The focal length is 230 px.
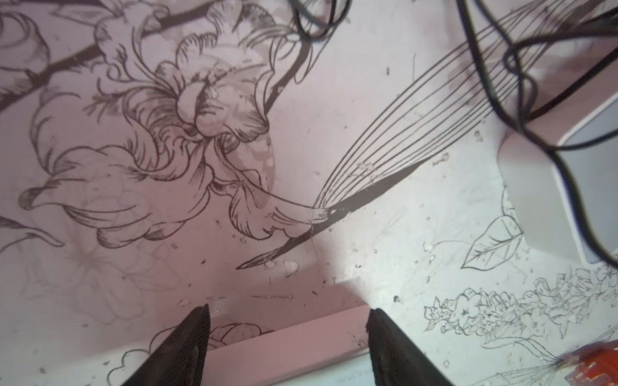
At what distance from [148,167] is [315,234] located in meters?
0.074

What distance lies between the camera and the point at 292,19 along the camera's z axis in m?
0.090

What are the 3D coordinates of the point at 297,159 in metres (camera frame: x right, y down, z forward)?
(-0.005, -0.014, 0.100)

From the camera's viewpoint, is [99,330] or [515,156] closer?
[99,330]

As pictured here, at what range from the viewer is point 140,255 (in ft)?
0.288

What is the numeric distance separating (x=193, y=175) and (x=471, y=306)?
160 mm

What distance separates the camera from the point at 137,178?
0.273ft

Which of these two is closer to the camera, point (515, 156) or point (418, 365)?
point (418, 365)

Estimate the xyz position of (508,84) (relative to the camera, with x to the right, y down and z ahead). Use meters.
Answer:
(0.096, -0.050, 0.123)

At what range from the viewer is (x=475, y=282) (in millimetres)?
138

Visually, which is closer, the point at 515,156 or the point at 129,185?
the point at 129,185

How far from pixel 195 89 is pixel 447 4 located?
0.114 m

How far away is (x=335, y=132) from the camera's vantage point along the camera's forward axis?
102 mm

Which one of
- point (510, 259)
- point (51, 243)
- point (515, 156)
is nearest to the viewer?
point (51, 243)

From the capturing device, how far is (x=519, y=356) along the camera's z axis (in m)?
0.158

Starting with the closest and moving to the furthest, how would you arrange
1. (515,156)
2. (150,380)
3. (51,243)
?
(150,380) < (51,243) < (515,156)

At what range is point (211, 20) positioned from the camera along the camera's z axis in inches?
3.24

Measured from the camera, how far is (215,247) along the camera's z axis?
9.6 cm

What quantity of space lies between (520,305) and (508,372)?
0.138 feet

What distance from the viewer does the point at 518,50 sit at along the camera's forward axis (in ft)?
0.398

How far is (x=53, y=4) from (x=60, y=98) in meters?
0.028

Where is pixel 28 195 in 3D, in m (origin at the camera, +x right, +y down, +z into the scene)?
(-0.101, 0.001, 0.074)

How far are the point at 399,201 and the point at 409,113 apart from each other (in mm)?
38
